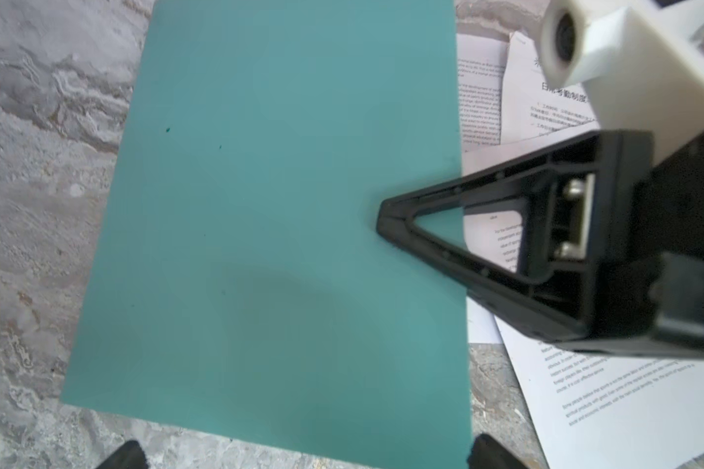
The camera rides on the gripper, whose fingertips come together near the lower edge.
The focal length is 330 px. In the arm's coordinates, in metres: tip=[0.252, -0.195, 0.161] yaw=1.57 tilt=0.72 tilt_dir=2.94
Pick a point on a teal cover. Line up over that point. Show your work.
Teal cover: at (265, 328)
Going straight down, the gripper lands at: (268, 393)
Gap right in the image ≈ -0.008 m
Gap up in the image ≈ 0.038 m
Image right, in the arm's axes = (cos(yaw), sin(yaw)) = (cos(1.57), sin(1.57)) = (0.001, 1.000)
Image up, in the arm's axes = (-sin(yaw), cos(yaw)) = (-1.000, 0.001)
Move = gap right × image right + gap up × image up = -0.008 × (0.001, 1.000) + 0.038 × (-1.000, 0.001) = (-0.038, -0.008) m
Goal = tip + move = (0.252, -0.195) + (-0.038, -0.008) = (0.214, -0.203) m
Distance to move = √((-0.038)² + (-0.008)²) = 0.039 m
Lined up already (within 0.02 m)? 0.039 ≥ 0.02, so no
